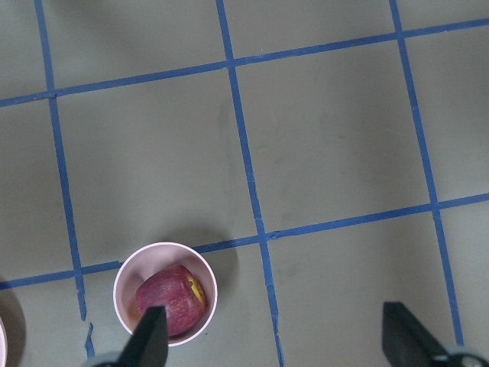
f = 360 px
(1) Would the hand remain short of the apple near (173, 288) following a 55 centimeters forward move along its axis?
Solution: nope
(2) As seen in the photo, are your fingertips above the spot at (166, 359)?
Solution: yep
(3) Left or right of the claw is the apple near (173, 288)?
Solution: left
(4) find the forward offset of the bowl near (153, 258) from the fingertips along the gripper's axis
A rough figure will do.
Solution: 0.28 meters
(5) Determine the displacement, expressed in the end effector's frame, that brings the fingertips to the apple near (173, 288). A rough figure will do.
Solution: left 0.10 meters / down 0.09 meters / forward 0.24 meters
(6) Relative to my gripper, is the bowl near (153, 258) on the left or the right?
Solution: left
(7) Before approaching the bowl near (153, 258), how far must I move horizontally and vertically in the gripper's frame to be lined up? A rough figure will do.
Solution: left 0.13 meters / down 0.06 meters
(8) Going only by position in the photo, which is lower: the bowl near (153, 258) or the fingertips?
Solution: the fingertips
